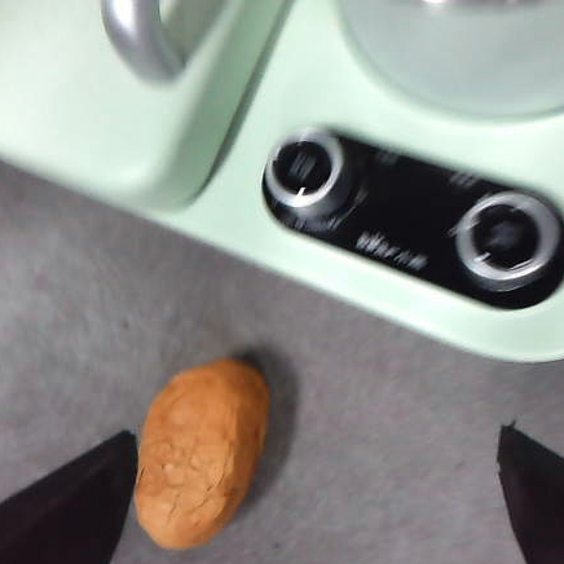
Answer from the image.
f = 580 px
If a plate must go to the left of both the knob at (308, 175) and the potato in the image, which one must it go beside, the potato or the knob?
the potato

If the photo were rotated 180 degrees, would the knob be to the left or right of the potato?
left

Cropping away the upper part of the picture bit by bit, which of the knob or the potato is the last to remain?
the potato

